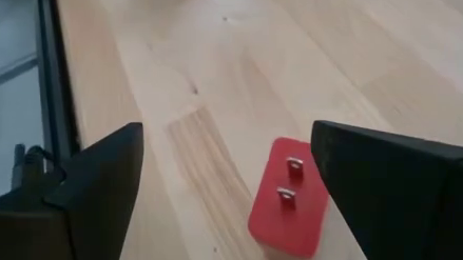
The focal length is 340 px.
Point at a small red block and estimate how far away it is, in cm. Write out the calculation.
Pixel: (291, 198)
Endpoints: (260, 186), (325, 207)
Span in pixels = sqrt((325 - 260)^2 + (207 - 186)^2) = 68 px
True span ≈ 2.7 cm
Depth = focal length * true span / span in pixels = 340 * 2.7 / 68 = 13.5 cm
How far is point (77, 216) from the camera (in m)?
0.062
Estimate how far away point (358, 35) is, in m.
0.250
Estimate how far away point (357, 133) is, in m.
0.087
